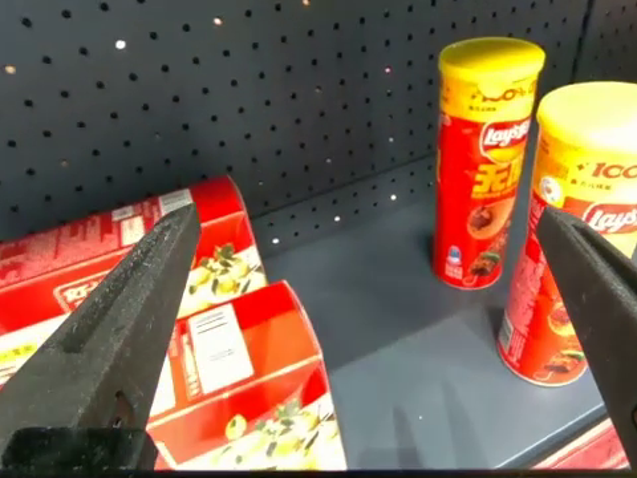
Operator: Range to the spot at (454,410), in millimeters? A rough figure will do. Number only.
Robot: 315
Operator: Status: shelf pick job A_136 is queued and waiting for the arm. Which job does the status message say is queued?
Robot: The queued job is A_136.
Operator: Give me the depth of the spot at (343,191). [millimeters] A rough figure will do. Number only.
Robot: 473
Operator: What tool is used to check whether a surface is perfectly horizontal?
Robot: A spirit level
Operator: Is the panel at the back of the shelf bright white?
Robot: No, the back panel is dark.
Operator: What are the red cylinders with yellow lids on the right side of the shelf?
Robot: Lay's chip canisters
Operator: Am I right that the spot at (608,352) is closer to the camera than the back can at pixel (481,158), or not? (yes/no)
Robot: yes
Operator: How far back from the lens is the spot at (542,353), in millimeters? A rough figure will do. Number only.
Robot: 298
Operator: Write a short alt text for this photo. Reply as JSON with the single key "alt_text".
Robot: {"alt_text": "Gripper jaws in front of a dark shelf holding red cartons and red-and-yellow canisters, with a perforated panel behind"}
